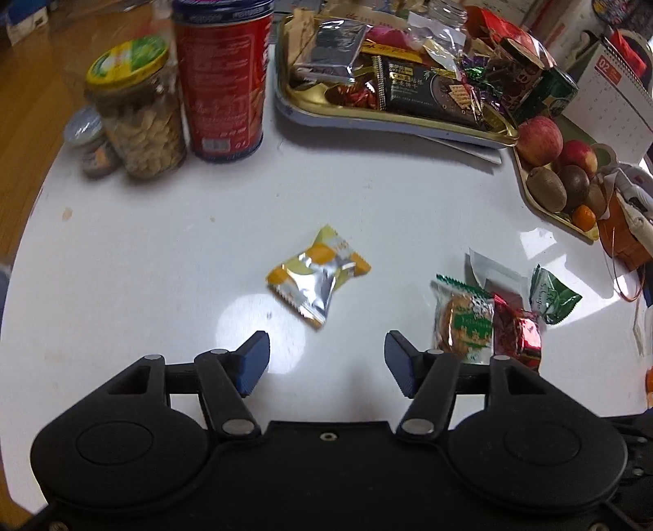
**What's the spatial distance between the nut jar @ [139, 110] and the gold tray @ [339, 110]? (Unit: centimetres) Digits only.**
17.1

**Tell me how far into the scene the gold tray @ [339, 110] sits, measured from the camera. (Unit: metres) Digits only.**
0.250

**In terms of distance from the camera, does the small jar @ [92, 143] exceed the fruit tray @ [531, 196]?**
nope

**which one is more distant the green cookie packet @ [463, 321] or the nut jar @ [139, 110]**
green cookie packet

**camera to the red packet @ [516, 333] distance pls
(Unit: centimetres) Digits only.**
22.2

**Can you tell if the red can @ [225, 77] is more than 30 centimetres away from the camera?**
nope

